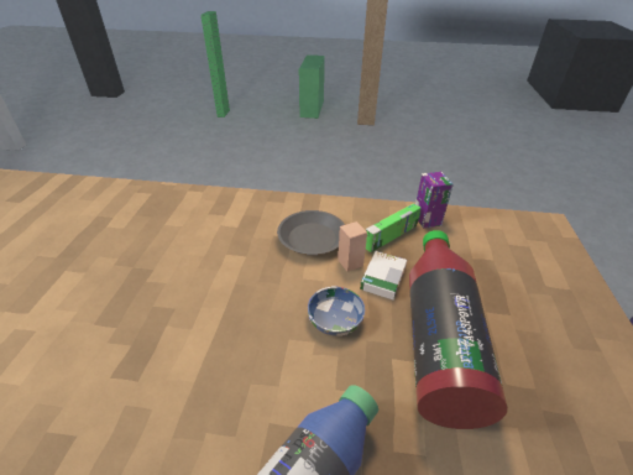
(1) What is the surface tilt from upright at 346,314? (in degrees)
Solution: 90 degrees
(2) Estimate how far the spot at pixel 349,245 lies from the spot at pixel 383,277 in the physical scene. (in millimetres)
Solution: 55 mm
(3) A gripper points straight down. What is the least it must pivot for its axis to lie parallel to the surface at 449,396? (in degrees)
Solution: 0 degrees
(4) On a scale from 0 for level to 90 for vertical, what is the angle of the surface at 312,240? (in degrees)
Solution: 0 degrees
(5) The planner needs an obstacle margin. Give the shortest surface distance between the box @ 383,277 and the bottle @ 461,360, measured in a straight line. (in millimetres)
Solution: 15 mm
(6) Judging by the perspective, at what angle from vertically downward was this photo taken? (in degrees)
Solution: 50 degrees
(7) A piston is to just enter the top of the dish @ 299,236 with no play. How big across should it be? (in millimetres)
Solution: 84 mm
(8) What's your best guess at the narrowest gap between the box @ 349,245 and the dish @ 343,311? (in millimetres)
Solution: 40 mm
